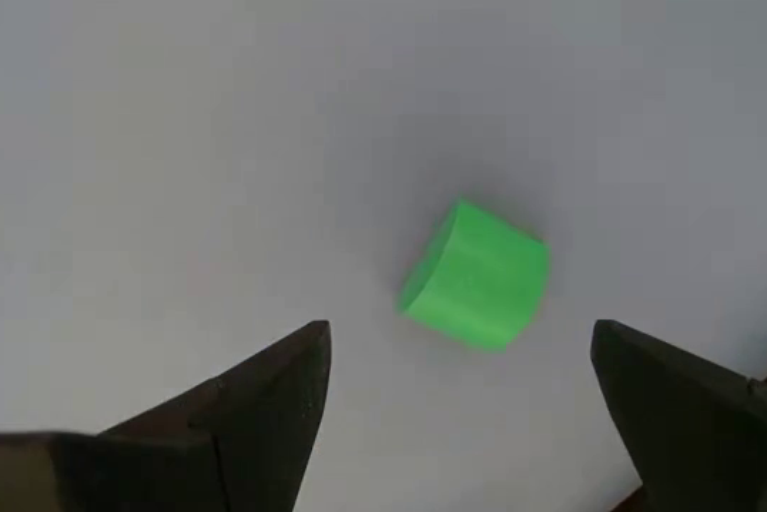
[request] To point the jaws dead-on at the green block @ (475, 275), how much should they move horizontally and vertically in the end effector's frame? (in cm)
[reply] right 0.6 cm and up 0.7 cm
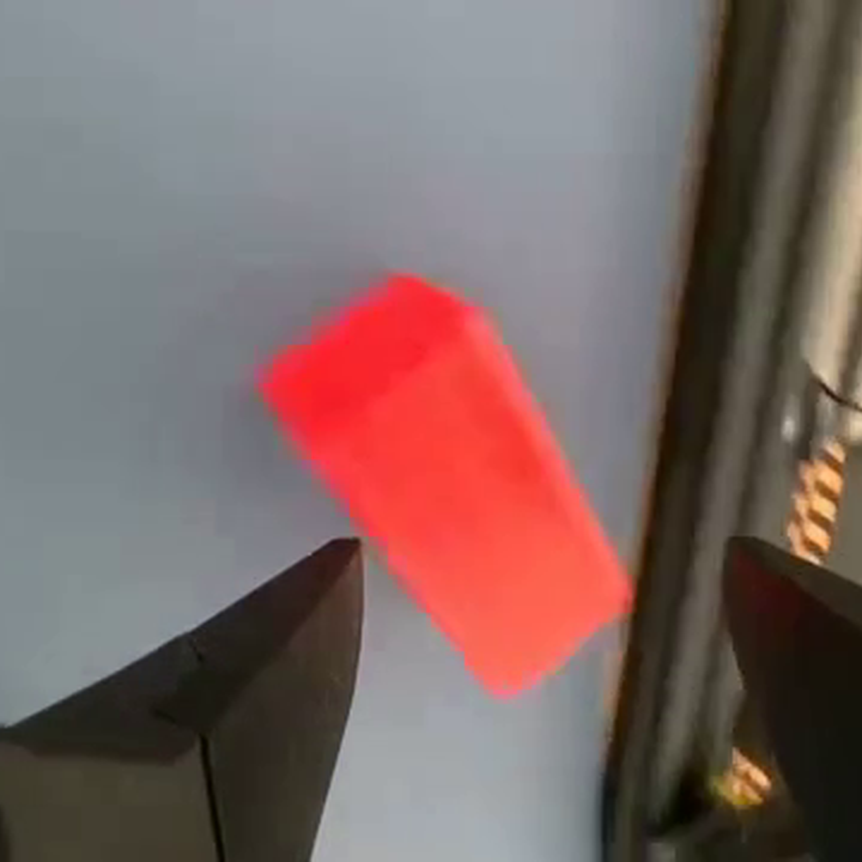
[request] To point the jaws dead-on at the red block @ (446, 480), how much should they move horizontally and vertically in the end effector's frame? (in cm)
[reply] left 1.3 cm and up 1.4 cm
